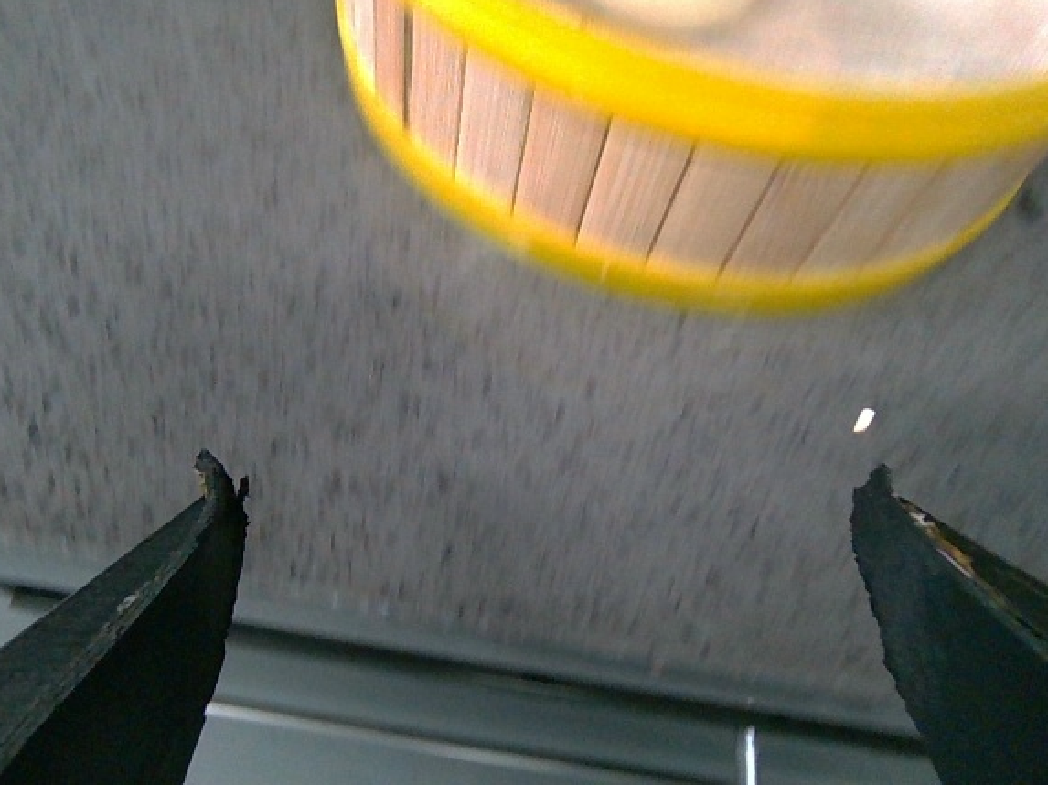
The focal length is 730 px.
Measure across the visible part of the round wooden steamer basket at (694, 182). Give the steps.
Actual size: about 18.3 cm
Opposite edges: (346, 57), (991, 220)
Size in pixels = sqrt((991 - 346)^2 + (220 - 57)^2) = 665 px
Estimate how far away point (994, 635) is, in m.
0.076
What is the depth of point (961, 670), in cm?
8.1
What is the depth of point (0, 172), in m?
0.195
